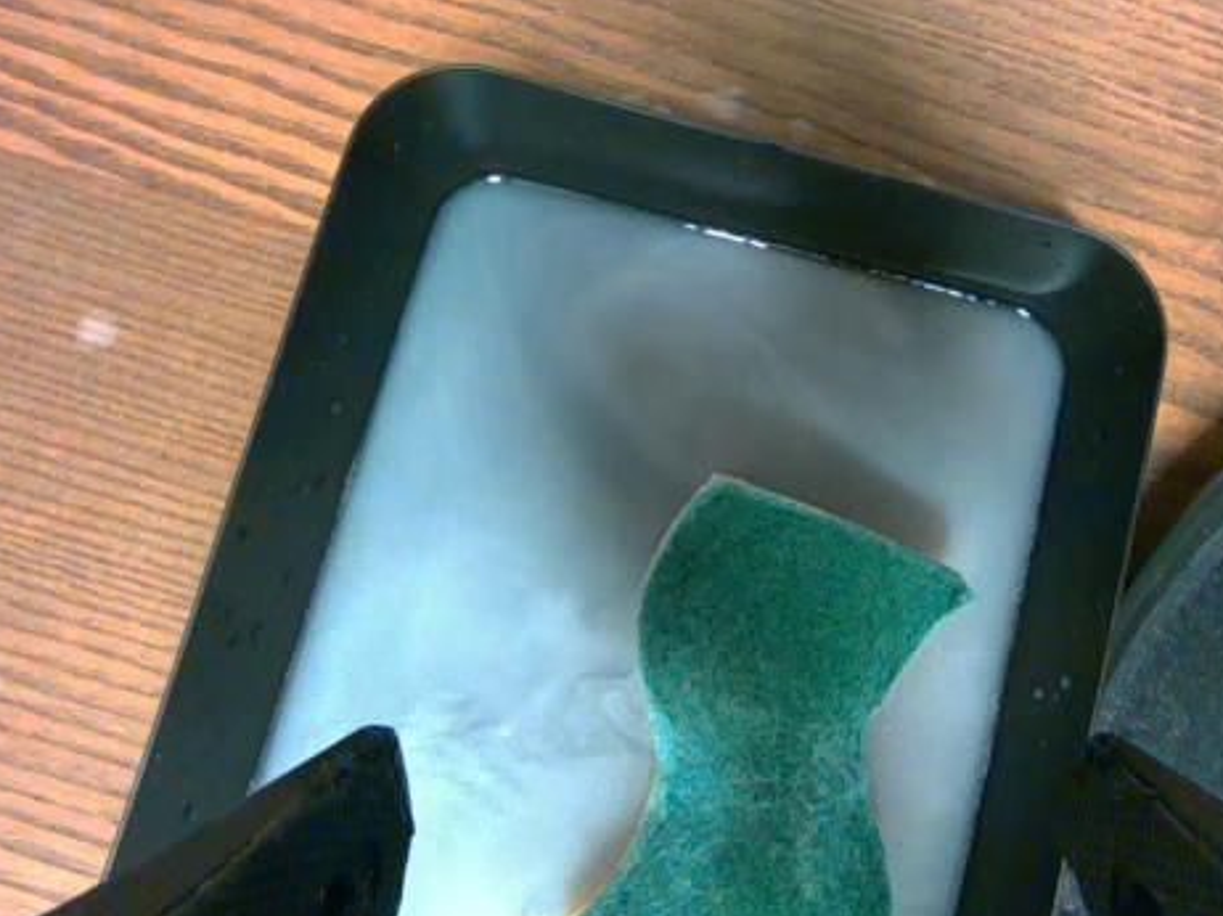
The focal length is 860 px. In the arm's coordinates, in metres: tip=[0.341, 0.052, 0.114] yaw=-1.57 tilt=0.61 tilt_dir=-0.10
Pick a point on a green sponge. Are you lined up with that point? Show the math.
Green sponge: pixel (790, 612)
Going straight down, the gripper lands at: (703, 692)
Offset right in the image ≈ 0.018 m
Offset up in the image ≈ 0.017 m
Image right, in the arm's axes = (cos(yaw), sin(yaw)) = (cos(-1.57), sin(-1.57)) = (0.001, -1.000)
Image up, in the arm's axes = (-sin(yaw), cos(yaw)) = (1.000, 0.001)
Move = offset right * image right + offset up * image up = 0.018 * (0.001, -1.000) + 0.017 * (1.000, 0.001) = (0.017, -0.018) m
Target = tip + move = (0.341, 0.052) + (0.017, -0.018) = (0.358, 0.034) m
Distance to move = sqrt(0.017^2 + (-0.018)^2) = 0.025 m
Lined up (within 0.02 m)? 0.025 >= 0.02, so no
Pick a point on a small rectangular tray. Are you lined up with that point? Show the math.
Small rectangular tray: pixel (472, 125)
Going straight down, the gripper lands at: (703, 692)
Offset right in the image ≈ -0.059 m
Offset up in the image ≈ 0.132 m
Image right, in the arm's axes = (cos(yaw), sin(yaw)) = (cos(-1.57), sin(-1.57)) = (0.001, -1.000)
Image up, in the arm's axes = (-sin(yaw), cos(yaw)) = (1.000, 0.001)
Move = offset right * image right + offset up * image up = -0.059 * (0.001, -1.000) + 0.132 * (1.000, 0.001) = (0.132, 0.059) m
Target = tip + move = (0.341, 0.052) + (0.132, 0.059) = (0.473, 0.111) m
Distance to move = sqrt(0.132^2 + 0.059^2) = 0.145 m
Lined up (within 0.02 m)? 0.145 >= 0.02, so no
